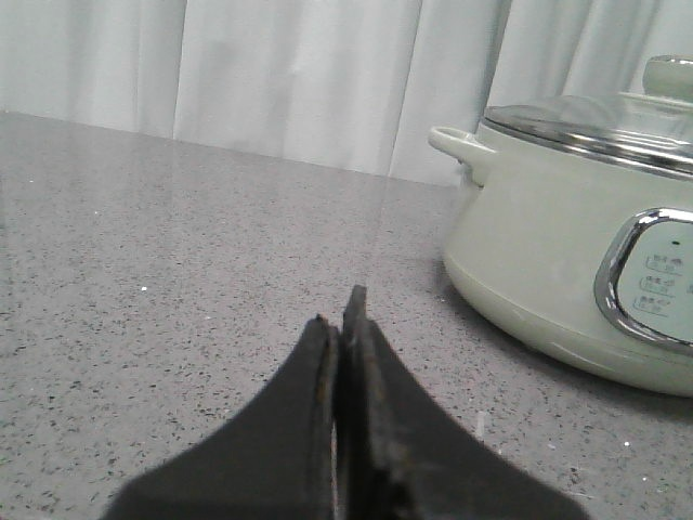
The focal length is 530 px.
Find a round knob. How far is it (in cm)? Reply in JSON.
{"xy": [668, 78], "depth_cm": 34.7}
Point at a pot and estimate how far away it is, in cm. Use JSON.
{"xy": [564, 270], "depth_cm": 30.3}
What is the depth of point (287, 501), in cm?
5.5
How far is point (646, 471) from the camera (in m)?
0.248
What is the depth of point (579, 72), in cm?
72.9
